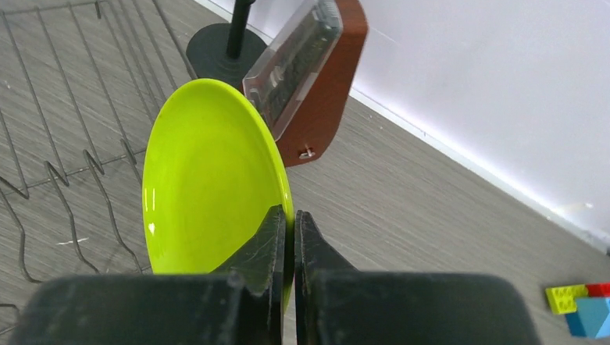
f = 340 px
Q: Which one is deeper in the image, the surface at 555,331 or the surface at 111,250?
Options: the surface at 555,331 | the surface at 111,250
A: the surface at 555,331
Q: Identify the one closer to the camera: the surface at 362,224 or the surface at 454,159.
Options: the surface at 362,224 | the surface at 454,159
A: the surface at 362,224
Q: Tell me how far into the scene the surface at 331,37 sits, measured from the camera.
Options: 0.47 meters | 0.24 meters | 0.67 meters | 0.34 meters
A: 0.24 meters
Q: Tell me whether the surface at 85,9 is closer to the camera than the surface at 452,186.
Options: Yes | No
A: Yes
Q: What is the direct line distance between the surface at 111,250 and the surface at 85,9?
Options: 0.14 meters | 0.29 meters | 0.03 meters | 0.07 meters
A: 0.29 meters
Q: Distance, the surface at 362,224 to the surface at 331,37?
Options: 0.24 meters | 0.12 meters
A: 0.24 meters
